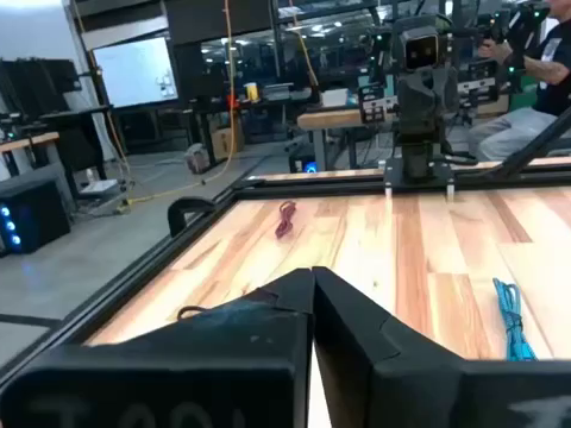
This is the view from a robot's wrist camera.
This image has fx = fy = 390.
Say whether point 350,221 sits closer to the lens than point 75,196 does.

yes

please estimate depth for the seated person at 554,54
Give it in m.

2.02

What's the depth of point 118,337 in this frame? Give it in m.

0.42

